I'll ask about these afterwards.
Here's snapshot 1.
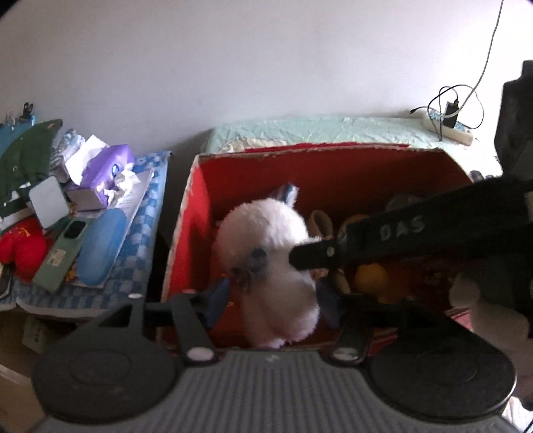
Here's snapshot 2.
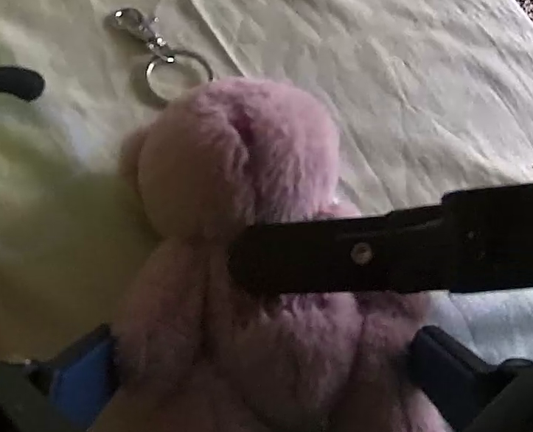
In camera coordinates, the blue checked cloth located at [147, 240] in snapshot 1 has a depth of 14 inches.
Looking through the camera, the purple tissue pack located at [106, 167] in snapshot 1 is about 16 inches away.
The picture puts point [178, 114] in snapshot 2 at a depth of 6 inches.
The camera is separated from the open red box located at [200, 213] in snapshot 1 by 9 inches.
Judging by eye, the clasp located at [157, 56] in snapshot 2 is 8 inches from the camera.
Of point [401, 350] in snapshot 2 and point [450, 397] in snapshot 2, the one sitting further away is point [401, 350] in snapshot 2.
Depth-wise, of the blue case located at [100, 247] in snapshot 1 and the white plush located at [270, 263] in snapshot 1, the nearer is the white plush.
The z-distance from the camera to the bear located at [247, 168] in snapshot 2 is 6 inches.
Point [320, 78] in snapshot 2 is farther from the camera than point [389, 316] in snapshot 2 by 3 inches.
